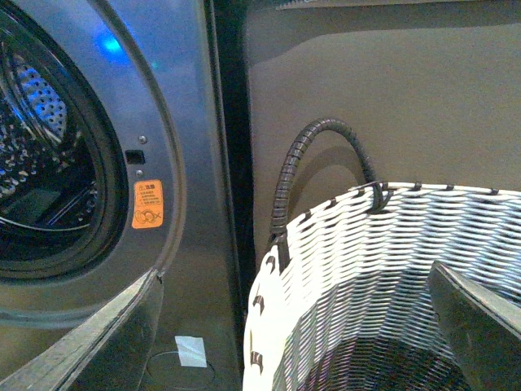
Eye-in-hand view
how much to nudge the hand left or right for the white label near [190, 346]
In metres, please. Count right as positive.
-0.110

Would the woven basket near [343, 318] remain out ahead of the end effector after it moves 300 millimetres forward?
no

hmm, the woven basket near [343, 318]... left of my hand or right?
right

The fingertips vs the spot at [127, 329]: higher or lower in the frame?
higher

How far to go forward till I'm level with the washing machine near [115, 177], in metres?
0.238

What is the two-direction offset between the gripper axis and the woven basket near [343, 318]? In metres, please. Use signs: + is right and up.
[0.097, -0.271]

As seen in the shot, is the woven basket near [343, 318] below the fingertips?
yes

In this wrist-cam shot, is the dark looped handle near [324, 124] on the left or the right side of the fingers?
right

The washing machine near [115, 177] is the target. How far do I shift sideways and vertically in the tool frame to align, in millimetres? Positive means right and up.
[-166, -84]

